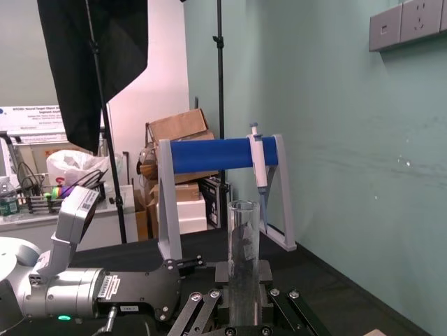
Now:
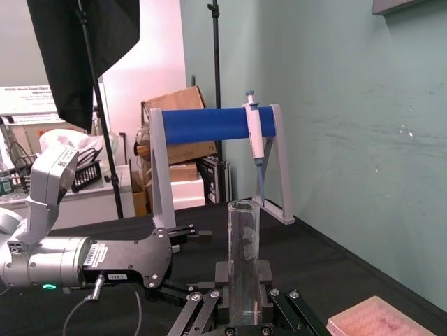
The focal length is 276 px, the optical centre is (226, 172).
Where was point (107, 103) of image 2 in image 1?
[112, 123]
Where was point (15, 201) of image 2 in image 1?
[20, 221]
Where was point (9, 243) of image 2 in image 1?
[30, 276]
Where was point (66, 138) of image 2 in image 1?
[71, 159]
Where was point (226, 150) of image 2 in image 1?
[228, 172]
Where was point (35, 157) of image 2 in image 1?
[40, 176]
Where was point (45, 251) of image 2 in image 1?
[62, 283]
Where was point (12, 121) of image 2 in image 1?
[19, 141]
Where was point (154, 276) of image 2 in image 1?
[165, 309]
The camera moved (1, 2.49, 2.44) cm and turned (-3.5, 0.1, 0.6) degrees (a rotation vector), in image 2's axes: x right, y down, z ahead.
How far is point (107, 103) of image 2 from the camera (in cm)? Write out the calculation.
Same point in image 1: (112, 123)
Lens distortion: small
Corrected for the turn = (112, 123) rotated by (3.5, -0.1, -0.6) degrees = (109, 107)
Disparity in y = 107 - 103 = 4 px, too small to triangulate
Depth by eye: about 248.6 cm
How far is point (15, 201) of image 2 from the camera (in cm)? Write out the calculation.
Same point in image 1: (20, 221)
Lens distortion: small
Corrected for the turn = (20, 221) rotated by (3.5, -0.1, -0.6) degrees = (22, 206)
Disparity in x = 22 - 15 = 7 px, too small to triangulate
Depth by eye: about 105.4 cm
